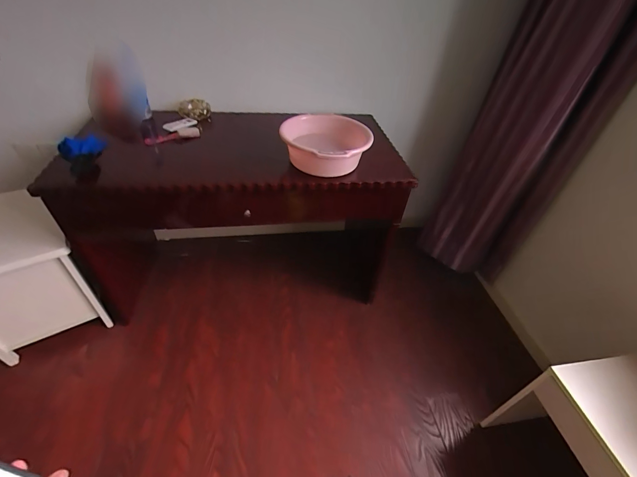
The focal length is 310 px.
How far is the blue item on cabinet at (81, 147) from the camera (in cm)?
98.2
